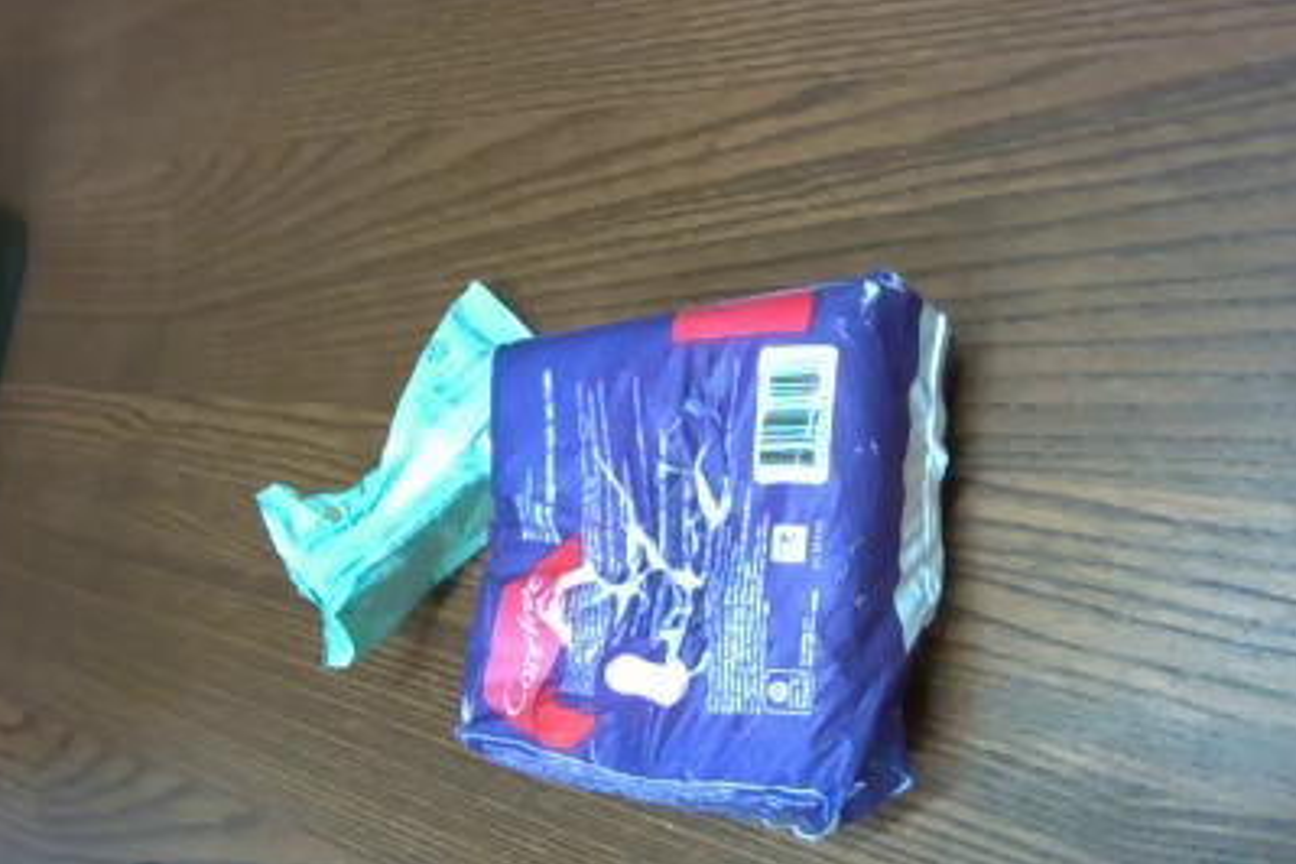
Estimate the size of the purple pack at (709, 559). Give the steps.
Actual size ~ 12.5 cm
Opposite edges: (685, 808), (734, 304)
Apparent size = sqrt((734 - 685)**2 + (808 - 304)**2) = 506 px
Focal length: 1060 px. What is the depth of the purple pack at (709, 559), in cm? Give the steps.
Distance from the camera = focal length * actual size / apparent size = 1060 * 12.5 / 506 = 26.2 cm
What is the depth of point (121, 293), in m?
0.532
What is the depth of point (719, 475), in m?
0.257
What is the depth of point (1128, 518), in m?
0.266
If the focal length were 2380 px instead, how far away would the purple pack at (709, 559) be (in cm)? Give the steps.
Distance from the camera = focal length * actual size / apparent size = 2380 * 12.5 / 506 = 58.8 cm
